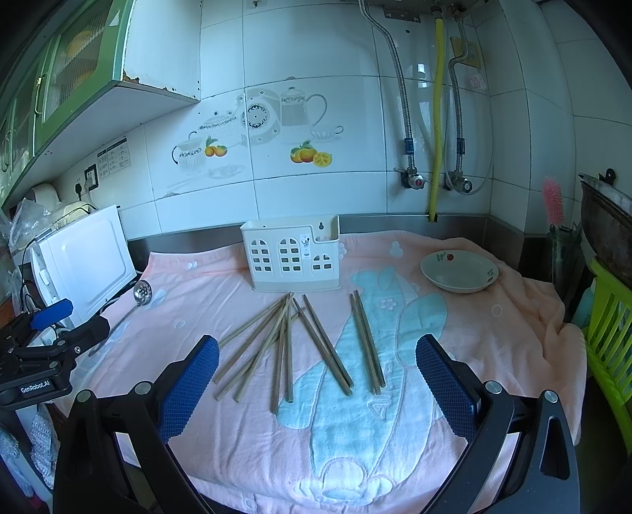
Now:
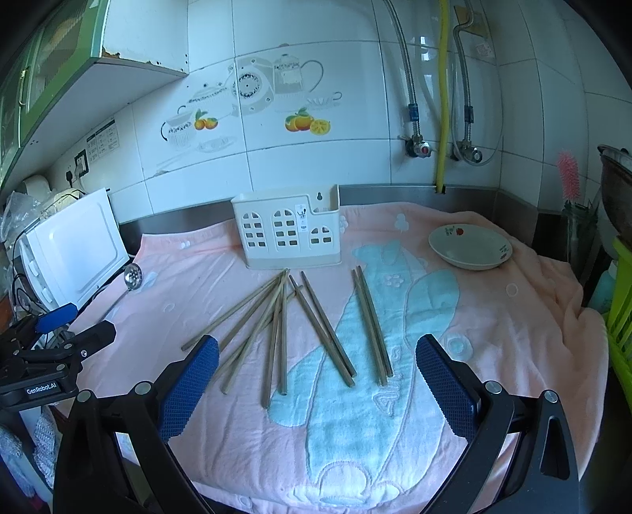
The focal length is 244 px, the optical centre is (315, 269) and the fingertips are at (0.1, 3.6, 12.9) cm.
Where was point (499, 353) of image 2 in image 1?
[481, 367]
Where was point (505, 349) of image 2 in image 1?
[486, 364]
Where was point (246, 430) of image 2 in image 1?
[257, 433]
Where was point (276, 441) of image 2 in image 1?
[284, 441]
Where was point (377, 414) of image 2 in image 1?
[372, 418]
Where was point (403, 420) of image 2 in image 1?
[395, 424]
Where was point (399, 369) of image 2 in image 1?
[391, 381]
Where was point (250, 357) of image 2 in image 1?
[259, 370]
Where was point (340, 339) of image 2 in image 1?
[339, 355]
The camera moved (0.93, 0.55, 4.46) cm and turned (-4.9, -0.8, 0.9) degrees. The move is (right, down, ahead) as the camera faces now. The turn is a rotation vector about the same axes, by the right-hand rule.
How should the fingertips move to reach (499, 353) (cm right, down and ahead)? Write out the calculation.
In image 1: (481, 367)
Lens distortion: too large to triangulate
Estimated depth ≈ 22.4 cm
Right of the camera ≈ 22.8 cm
Down from the camera ≈ 10.4 cm
From the fingertips = (right, down, depth) - fingertips = (22.8, 10.4, 22.4) - (0.1, 3.6, 12.9) = (22.7, 6.8, 9.5) cm
Between the fingers? no
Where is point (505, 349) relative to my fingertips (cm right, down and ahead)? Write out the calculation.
In image 1: (486, 364)
Lens distortion: too large to triangulate
Estimated depth ≈ 22.4 cm
Right of the camera ≈ 23.9 cm
Down from the camera ≈ 10.1 cm
From the fingertips = (right, down, depth) - fingertips = (23.9, 10.1, 22.4) - (0.1, 3.6, 12.9) = (23.8, 6.5, 9.5) cm
Between the fingers? no
